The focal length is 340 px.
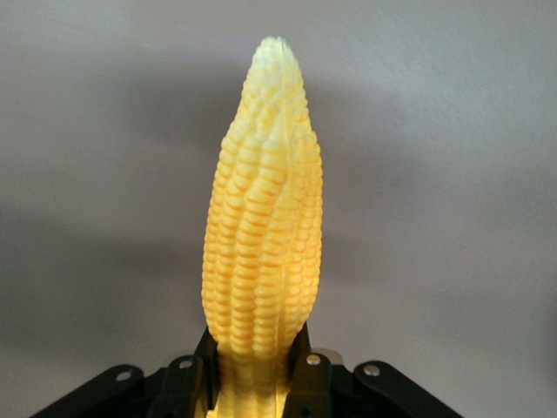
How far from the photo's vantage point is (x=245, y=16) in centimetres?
17.6

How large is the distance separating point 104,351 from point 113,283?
6.7cm

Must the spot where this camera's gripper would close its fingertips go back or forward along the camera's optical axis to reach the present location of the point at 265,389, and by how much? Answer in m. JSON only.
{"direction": "back", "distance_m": 0.039}

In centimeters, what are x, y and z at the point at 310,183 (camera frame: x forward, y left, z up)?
(11.2, -1.0, 0.9)

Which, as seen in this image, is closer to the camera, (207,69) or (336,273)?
(207,69)

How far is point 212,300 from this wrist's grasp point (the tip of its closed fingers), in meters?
0.050

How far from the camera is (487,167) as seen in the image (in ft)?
0.603

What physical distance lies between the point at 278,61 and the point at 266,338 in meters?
0.095

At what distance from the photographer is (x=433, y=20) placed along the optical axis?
6.50 inches

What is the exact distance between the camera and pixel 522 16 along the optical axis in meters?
0.160

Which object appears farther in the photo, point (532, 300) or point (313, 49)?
point (532, 300)

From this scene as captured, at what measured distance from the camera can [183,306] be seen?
0.242m

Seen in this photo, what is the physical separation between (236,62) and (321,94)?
0.050 meters

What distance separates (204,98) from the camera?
7.60 inches

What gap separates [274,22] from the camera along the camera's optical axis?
175 millimetres

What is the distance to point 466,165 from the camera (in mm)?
185

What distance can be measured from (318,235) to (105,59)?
166 mm

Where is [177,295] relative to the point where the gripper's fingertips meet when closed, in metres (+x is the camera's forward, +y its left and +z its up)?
(0.076, 0.063, -0.001)

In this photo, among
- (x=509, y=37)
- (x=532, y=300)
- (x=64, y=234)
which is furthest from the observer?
(x=64, y=234)

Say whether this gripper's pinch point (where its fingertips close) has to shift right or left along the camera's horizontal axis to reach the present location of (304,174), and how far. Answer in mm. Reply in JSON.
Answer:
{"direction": "right", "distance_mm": 18}

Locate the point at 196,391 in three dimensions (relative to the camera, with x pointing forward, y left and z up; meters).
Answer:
(0.096, 0.024, -0.052)

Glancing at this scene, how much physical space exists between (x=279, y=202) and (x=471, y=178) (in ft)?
0.437

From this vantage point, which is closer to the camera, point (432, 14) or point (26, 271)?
point (432, 14)

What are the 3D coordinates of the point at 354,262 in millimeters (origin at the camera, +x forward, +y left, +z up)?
(213, -47, -33)

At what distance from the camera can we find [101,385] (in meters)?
0.103

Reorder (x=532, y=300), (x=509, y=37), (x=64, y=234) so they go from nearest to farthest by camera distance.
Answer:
(x=509, y=37)
(x=532, y=300)
(x=64, y=234)

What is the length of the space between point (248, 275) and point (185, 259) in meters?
0.128
